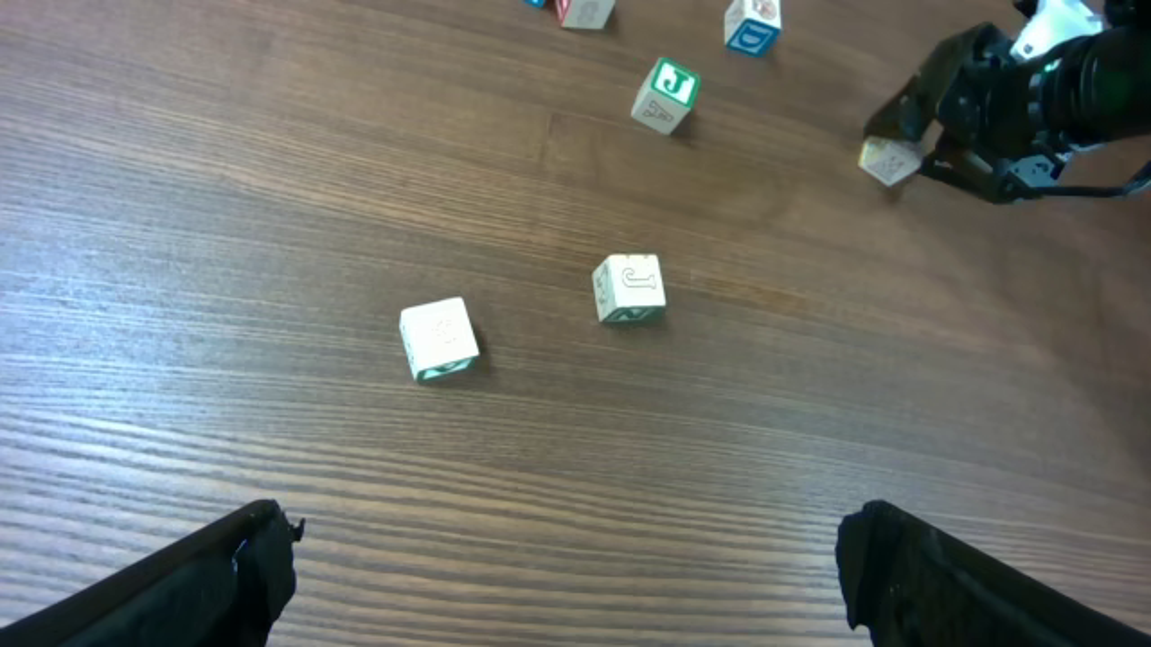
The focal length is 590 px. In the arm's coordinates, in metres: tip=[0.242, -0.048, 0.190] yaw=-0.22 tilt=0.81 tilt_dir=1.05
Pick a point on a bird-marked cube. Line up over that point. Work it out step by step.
Bird-marked cube: at (666, 99)
Spot straight below the gripper: (447, 518)
Offset right in the image ≈ 0.111 m
Offset up in the image ≈ 0.250 m
Image right, in the arm's axes = (cos(yaw), sin(yaw)) = (cos(-0.22), sin(-0.22)) = (0.976, -0.218)
Image up, in the arm's axes = (-sin(yaw), cos(yaw)) = (0.218, 0.976)
Move = offset right * image right + offset up * image up = 0.111 * (0.976, -0.218) + 0.250 * (0.218, 0.976) = (0.163, 0.220) m
New position = tip + move = (0.242, -0.048) + (0.163, 0.220) = (0.405, 0.172) m
Length of the move = sqrt(0.163^2 + 0.220^2) = 0.274 m
Lined up to begin with (within 0.02 m)? 0.274 >= 0.02, so no
